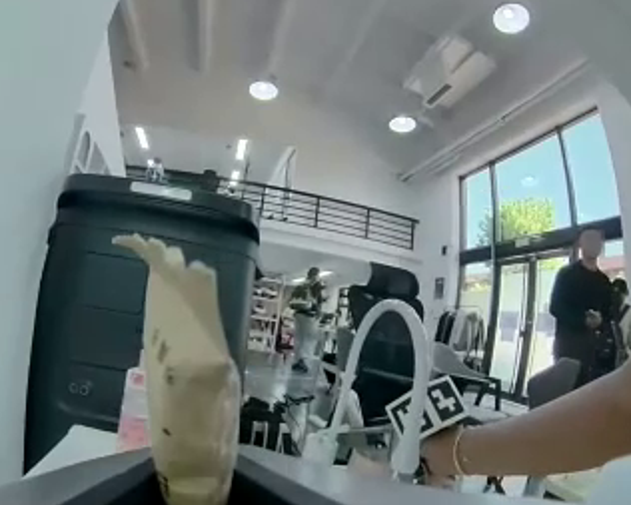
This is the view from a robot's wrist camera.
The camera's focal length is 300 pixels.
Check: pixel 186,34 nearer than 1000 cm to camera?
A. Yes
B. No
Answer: A
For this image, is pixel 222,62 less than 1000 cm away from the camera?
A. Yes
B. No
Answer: A
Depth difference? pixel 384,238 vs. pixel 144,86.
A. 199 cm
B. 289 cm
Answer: A
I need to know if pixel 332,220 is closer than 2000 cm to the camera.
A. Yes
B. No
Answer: A
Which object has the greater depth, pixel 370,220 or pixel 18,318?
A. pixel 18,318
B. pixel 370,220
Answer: B
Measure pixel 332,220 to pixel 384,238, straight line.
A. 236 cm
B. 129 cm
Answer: B
